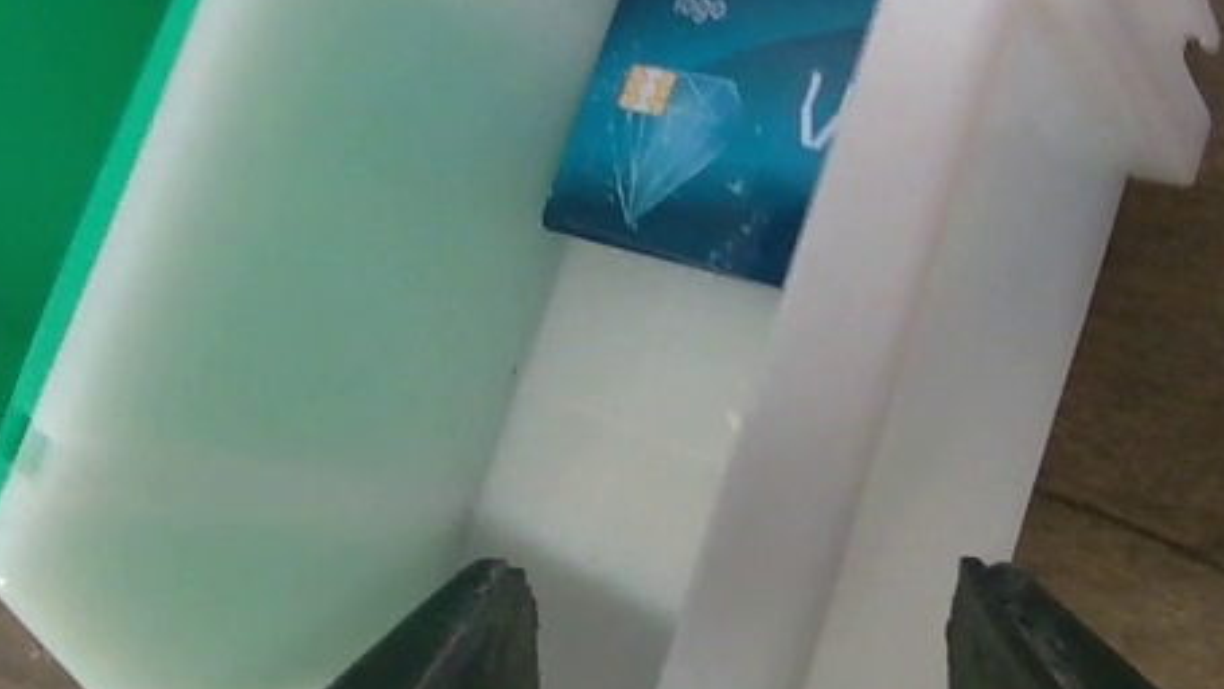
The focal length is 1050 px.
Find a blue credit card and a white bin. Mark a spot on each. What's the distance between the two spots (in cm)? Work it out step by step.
Blue credit card: pixel (698, 143), depth ≈ 17.9 cm
White bin: pixel (340, 380), depth ≈ 17.3 cm
Offset across the image ≈ 7.1 cm
Depth offset = 17.9 − 17.3 = 0.6 cm
Straight-line distance = √(offset across the image² + depth offset²) = √(7.1² + 0.6²) = 7.1 cm
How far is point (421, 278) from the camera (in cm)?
18.0
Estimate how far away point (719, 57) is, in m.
0.181
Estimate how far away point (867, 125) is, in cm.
8.6
